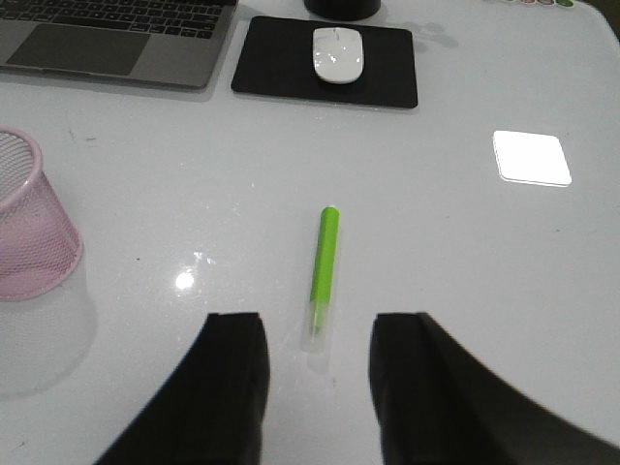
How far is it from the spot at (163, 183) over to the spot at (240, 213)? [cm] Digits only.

8.1

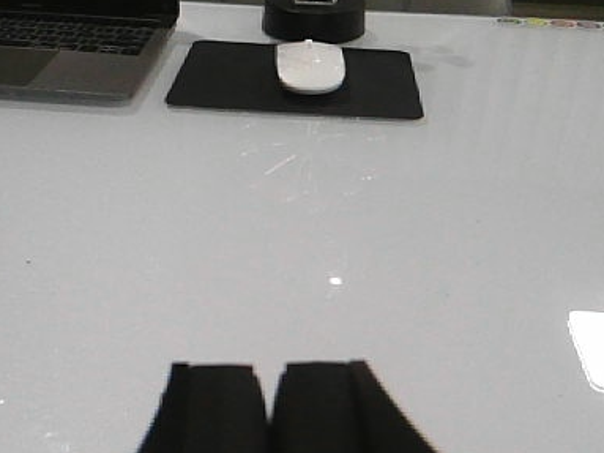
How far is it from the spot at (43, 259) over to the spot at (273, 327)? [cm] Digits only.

13.9

